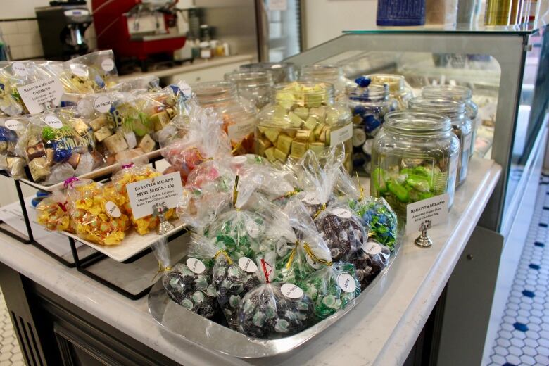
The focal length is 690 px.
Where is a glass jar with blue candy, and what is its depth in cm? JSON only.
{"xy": [367, 118], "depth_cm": 164.8}
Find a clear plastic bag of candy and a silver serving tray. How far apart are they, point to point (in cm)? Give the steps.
Clear plastic bag of candy: at (226, 275), depth ≈ 113.0 cm
Silver serving tray: at (239, 340), depth ≈ 108.1 cm
Difference across the image ≈ 9.7 cm
Depth difference = 113.0 - 108.1 = 4.9 cm
Distance = √(difference across the image² + depth difference²) = √(9.7² + 4.9²) = 10.9 cm
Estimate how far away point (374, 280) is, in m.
1.196
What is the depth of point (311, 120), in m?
1.525
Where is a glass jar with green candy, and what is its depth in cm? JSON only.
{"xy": [414, 160], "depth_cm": 141.8}
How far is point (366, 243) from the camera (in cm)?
123.0
